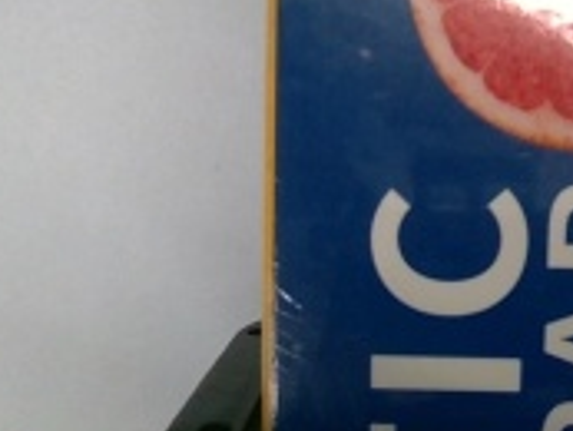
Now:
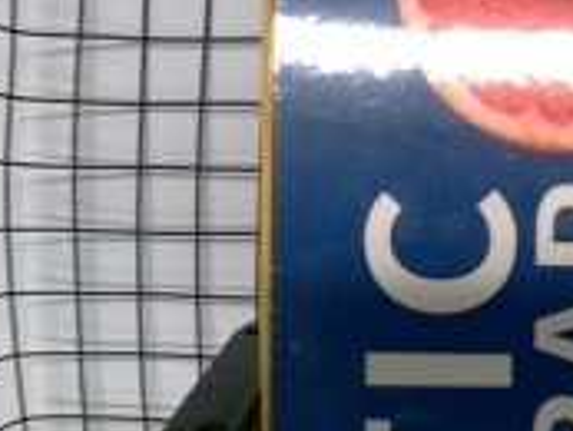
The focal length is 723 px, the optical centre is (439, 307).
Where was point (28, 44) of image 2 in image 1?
out of view
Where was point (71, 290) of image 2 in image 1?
out of view
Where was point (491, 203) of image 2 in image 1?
moved
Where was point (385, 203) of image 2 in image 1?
moved
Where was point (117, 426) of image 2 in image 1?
out of view
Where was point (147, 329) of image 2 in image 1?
out of view
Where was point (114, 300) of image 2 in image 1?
out of view
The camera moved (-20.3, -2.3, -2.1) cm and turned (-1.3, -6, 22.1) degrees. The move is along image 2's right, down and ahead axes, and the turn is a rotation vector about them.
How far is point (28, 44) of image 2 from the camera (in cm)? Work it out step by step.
Match in image 1: out of view, so can't triangulate
Depth: about 15.3 cm
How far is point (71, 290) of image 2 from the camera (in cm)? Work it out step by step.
Match in image 1: out of view, so can't triangulate
Depth: about 15.8 cm
